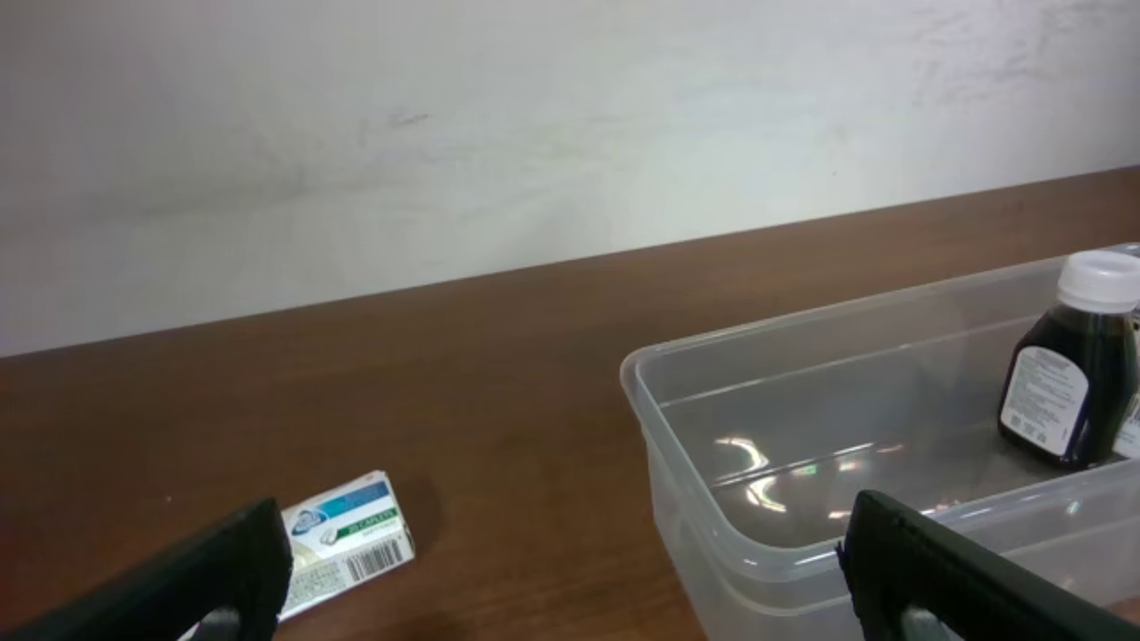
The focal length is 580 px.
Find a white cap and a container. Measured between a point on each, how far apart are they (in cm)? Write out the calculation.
White cap: pixel (1098, 287), depth ~ 27.0 cm
Container: pixel (829, 401), depth ~ 31.7 cm
Difference across the image ~ 12.2 cm
Depth difference = 31.7 - 27.0 = 4.7 cm
Distance = sqrt(difference across the image**2 + depth difference**2) = sqrt(12.2**2 + 4.7**2) = 13.1 cm
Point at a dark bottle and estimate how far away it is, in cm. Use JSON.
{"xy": [1071, 380], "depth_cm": 28.6}
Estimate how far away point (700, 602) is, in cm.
25.4
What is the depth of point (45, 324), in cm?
56.2
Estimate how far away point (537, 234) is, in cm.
61.0
